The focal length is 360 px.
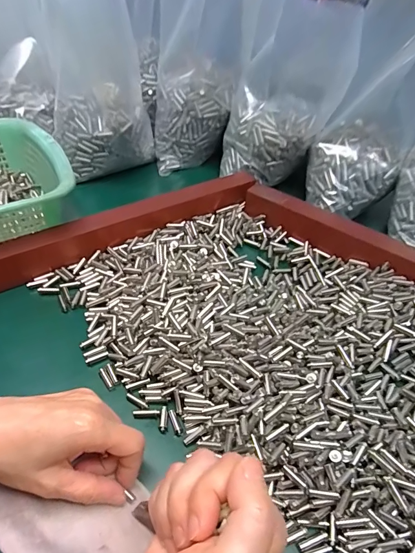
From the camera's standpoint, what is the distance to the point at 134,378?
291 millimetres

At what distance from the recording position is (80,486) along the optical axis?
0.669 ft

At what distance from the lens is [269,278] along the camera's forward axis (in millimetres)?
402

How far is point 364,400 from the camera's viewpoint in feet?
0.95

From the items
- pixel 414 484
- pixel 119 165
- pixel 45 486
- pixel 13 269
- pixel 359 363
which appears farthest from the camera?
pixel 119 165

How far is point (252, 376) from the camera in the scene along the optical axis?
0.29 meters

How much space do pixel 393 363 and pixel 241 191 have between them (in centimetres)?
27.3

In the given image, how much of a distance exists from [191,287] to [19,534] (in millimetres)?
244

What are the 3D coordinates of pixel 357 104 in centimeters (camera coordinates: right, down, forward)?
(16.2, -18.0, 44.7)

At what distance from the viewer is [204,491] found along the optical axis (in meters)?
0.15

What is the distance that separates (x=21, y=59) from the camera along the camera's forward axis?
515 millimetres

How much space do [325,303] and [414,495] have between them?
187 mm

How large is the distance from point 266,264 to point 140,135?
0.849ft

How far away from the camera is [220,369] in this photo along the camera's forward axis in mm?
284

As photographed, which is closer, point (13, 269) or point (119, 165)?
point (13, 269)

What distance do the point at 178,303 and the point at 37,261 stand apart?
0.16 meters

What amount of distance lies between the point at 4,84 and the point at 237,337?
0.48 meters

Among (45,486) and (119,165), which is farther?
(119,165)

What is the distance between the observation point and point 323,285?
0.40 metres

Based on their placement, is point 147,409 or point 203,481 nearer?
point 203,481

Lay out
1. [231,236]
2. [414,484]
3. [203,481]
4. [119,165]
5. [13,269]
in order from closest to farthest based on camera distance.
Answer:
[203,481], [414,484], [13,269], [231,236], [119,165]

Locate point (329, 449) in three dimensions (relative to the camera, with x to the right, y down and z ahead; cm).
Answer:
(8.8, 12.6, 24.7)

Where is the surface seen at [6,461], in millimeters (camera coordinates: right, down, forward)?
(-116, 107, 187)
